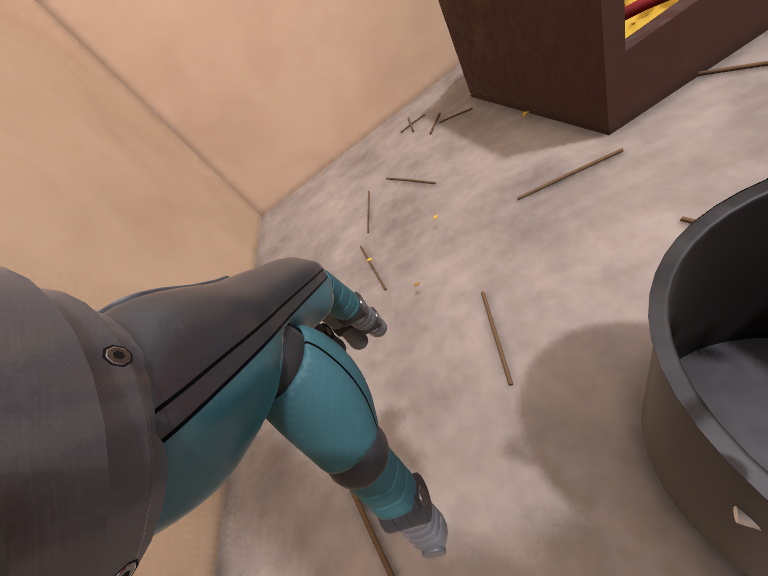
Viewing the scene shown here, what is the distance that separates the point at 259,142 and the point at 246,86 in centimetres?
27.0

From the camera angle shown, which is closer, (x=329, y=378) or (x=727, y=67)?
(x=329, y=378)

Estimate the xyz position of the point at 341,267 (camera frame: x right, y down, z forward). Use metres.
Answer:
(-0.157, -0.076, 1.138)

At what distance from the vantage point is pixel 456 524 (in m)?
0.49

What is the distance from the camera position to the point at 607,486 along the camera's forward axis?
16.88 inches

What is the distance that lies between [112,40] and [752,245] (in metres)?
2.20

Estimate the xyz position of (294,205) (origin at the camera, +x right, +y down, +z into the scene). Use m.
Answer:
(-0.530, -0.489, 1.828)

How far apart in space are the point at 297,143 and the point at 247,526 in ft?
5.92

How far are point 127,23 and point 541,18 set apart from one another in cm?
171.5

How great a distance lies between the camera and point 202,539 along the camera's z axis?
2.228 ft

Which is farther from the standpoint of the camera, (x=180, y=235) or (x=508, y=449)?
(x=180, y=235)

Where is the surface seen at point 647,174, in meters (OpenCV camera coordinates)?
(0.592, -0.255, 0.693)

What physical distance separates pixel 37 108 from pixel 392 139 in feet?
4.37

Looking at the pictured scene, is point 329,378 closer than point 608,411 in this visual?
Yes

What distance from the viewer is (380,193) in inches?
52.43

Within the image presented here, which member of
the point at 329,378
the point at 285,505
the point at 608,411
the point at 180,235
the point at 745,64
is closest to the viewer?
the point at 329,378

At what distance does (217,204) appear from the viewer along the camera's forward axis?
1.61 metres

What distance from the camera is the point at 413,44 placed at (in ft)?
5.49

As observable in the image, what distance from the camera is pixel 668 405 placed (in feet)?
0.86

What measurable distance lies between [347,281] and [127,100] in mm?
1414

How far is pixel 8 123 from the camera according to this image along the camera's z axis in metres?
0.85

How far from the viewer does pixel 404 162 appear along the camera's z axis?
1.39m

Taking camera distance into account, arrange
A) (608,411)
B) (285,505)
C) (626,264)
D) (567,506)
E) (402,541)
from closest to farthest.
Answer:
(567,506)
(608,411)
(402,541)
(626,264)
(285,505)
